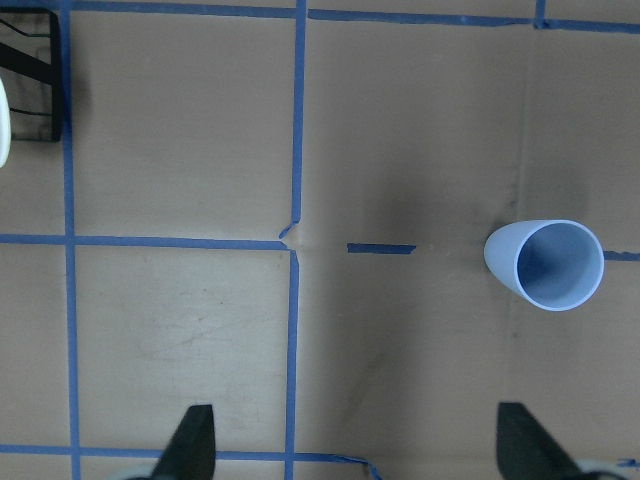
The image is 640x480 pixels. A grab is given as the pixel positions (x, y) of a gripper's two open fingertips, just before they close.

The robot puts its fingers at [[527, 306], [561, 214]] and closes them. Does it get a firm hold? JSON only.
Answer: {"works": true}

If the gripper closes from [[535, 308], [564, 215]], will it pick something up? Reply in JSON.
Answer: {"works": true}

